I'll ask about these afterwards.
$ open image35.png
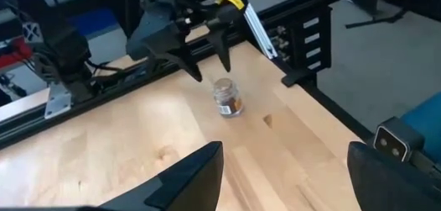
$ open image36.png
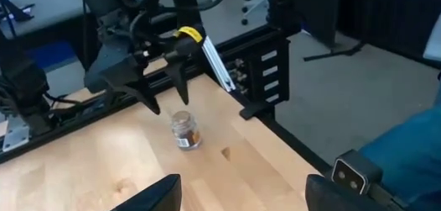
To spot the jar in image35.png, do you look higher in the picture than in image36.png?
yes
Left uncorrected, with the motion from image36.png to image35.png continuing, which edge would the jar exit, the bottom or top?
top
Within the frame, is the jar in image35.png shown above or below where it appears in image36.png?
above
